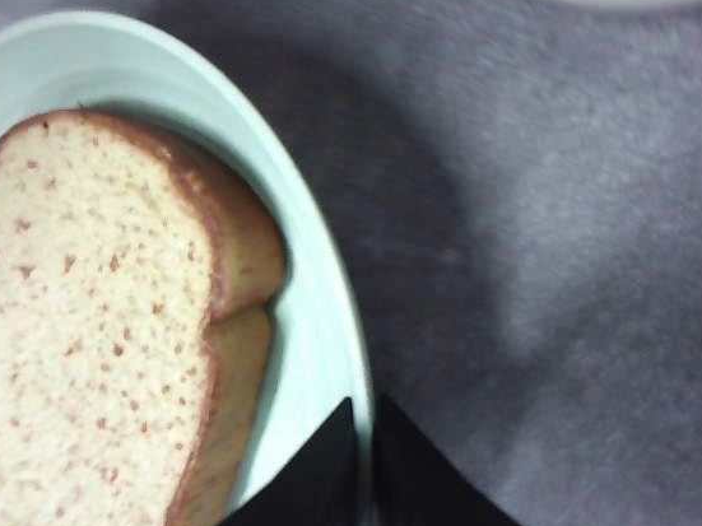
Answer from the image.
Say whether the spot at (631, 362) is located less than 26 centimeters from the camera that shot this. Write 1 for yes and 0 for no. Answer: 1
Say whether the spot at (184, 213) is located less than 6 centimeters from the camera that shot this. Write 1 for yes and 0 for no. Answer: 0
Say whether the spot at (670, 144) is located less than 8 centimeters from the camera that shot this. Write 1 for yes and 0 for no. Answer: 0
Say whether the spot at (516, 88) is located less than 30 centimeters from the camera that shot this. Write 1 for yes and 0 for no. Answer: 1
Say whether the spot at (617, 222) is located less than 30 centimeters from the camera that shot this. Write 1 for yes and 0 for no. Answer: 1
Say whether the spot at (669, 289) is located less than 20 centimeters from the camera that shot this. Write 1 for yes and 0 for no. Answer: 1
